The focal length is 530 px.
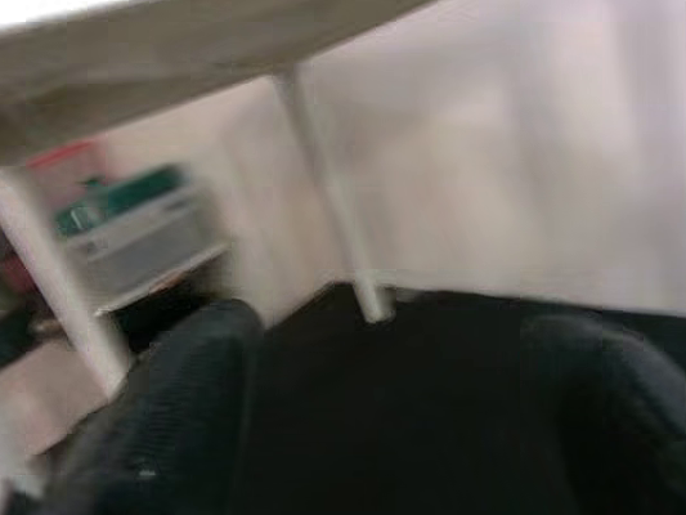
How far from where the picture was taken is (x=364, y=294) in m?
0.843

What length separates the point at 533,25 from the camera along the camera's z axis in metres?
0.486

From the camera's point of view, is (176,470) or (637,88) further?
(637,88)

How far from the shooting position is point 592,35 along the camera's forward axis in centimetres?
45.7

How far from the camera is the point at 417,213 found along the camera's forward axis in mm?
735

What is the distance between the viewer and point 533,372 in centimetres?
9.3

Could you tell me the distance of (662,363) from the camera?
73 millimetres

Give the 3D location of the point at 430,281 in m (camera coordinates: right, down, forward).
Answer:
(0.131, 0.035, 0.780)

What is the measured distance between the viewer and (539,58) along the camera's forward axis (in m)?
0.500

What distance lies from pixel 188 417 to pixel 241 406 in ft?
0.051

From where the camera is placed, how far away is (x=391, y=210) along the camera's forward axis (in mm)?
761

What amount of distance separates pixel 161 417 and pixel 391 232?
0.722m

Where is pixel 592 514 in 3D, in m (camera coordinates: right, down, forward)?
(0.039, 0.040, 0.080)

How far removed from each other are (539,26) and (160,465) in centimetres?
52.8

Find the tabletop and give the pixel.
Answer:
(202, 5)

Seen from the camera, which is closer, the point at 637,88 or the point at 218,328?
the point at 218,328
